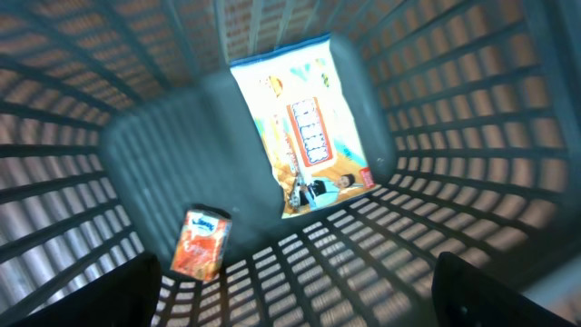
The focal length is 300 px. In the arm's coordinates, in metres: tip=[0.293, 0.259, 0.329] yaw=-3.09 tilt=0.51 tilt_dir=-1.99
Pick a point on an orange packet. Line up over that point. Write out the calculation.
Orange packet: pixel (198, 255)
Spot straight below the gripper: (233, 187)
Gap right in the picture: about -0.043 m
Gap up in the picture: about -0.078 m
Picture right, in the arm's axes = (cos(yaw), sin(yaw)) = (cos(-3.09), sin(-3.09)) = (-0.999, -0.052)
Picture up, in the arm's axes = (-sin(yaw), cos(yaw)) = (0.052, -0.999)
Move = gap right * picture right + gap up * picture up = -0.043 * (-0.999, -0.052) + (-0.078) * (0.052, -0.999) = (0.039, 0.080) m
Target = tip + move = (0.293, 0.259) + (0.039, 0.080) = (0.332, 0.339) m
Length of the move = sqrt(0.039^2 + 0.080^2) = 0.089 m
Lined up to begin with (within 0.02 m)? 0.089 >= 0.02, so no
